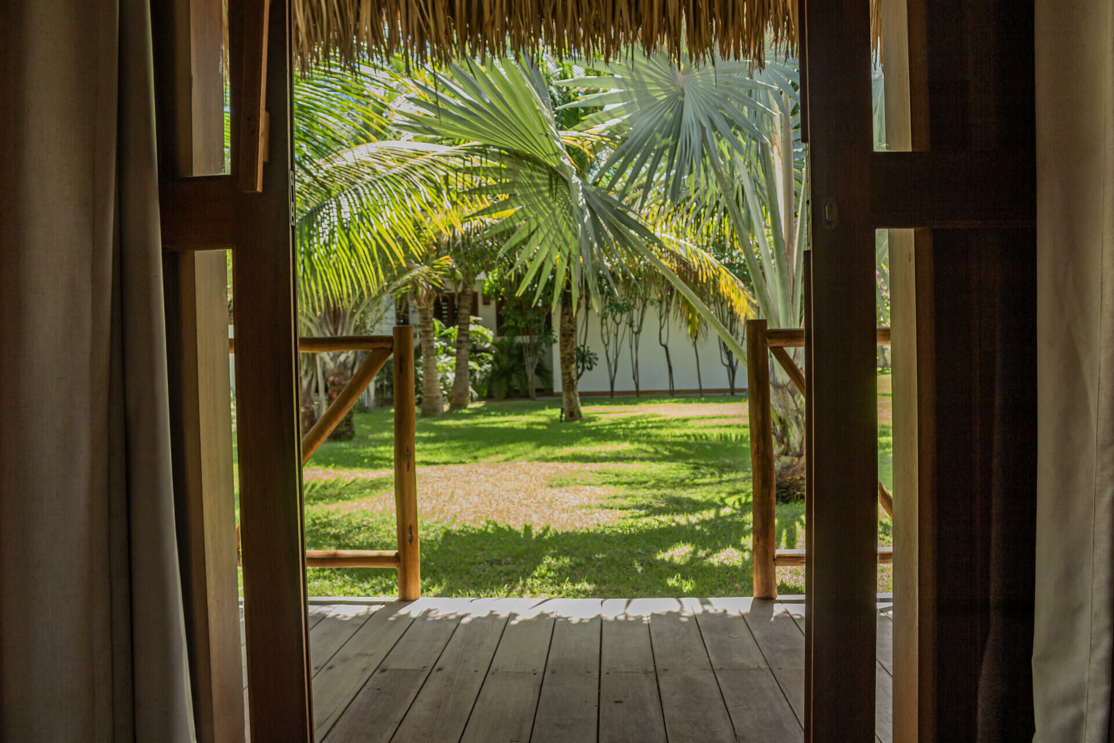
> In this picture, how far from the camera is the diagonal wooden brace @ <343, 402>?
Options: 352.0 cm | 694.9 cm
352.0 cm
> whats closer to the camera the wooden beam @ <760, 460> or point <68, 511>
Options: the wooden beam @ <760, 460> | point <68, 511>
point <68, 511>
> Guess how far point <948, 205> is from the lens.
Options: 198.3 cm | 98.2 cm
198.3 cm
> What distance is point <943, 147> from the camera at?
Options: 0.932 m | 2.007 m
2.007 m
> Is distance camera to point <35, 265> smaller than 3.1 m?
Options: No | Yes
Yes
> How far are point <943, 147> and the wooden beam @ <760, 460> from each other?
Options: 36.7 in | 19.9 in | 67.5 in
67.5 in
